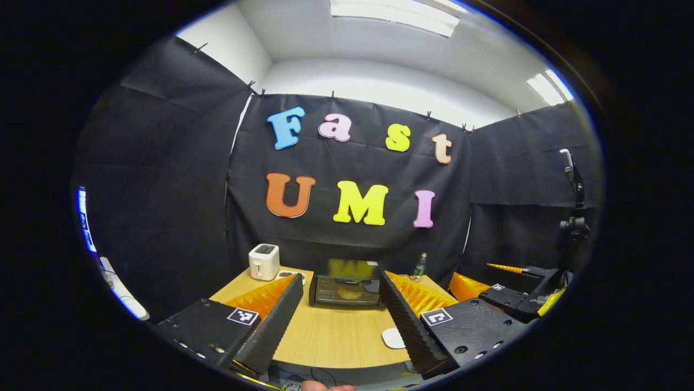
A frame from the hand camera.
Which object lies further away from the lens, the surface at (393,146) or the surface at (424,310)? the surface at (393,146)
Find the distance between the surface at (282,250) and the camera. 977 millimeters
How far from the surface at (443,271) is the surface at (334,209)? 973 millimeters
